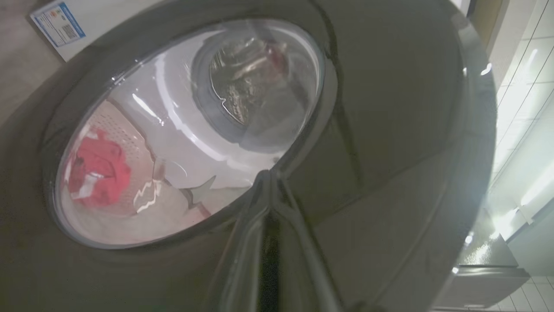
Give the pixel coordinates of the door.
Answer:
(389,129)

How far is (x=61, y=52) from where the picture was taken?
41.1cm

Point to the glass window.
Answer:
(181, 129)

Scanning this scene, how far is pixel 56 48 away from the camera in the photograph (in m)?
0.41
